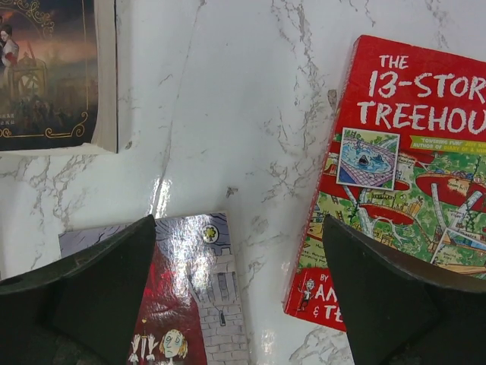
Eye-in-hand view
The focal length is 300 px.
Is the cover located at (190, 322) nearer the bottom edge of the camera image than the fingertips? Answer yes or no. yes
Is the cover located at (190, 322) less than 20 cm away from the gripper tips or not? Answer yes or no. yes
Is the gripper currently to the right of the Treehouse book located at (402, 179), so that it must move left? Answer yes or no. no
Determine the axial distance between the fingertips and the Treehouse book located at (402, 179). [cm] 4.9 cm
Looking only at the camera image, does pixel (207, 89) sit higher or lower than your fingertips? higher
